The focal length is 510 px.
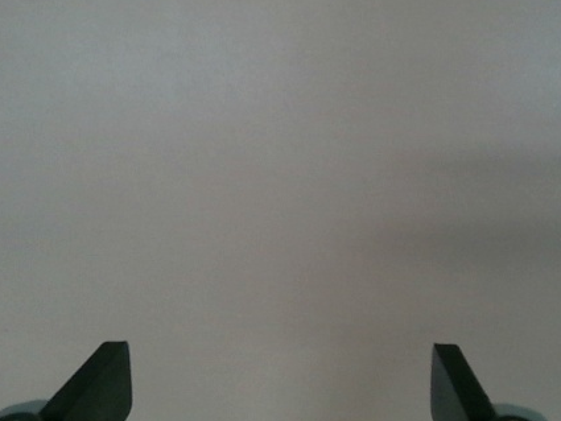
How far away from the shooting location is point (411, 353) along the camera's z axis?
25.65 inches

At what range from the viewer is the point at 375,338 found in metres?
0.652

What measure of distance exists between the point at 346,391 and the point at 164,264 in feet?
0.936

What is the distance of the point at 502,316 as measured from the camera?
63.0 cm

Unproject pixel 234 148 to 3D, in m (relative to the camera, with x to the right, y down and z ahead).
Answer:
(-0.055, -0.075, 0.619)

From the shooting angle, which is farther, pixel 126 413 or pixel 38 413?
pixel 126 413

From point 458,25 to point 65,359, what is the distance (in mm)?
649

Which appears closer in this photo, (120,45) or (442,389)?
(442,389)

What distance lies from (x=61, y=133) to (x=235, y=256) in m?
0.261

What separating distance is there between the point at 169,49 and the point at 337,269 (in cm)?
33.4

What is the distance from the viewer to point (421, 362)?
65.3 centimetres

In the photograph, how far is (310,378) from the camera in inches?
26.44

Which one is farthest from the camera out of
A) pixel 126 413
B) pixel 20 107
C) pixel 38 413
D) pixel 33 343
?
pixel 33 343

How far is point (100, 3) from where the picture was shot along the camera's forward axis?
600 millimetres

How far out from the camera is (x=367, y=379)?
0.665 m

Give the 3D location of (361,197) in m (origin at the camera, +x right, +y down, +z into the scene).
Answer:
(0.098, -0.016, 0.616)

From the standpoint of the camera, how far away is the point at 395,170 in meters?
0.605

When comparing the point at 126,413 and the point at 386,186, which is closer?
the point at 126,413

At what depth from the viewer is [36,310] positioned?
27.16 inches

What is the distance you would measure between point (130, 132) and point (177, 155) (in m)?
0.064

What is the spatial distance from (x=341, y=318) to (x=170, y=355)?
227 millimetres

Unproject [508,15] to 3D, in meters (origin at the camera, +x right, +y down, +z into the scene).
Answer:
(0.261, -0.224, 0.557)

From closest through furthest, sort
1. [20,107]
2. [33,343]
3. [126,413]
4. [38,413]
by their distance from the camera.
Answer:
[38,413]
[126,413]
[20,107]
[33,343]
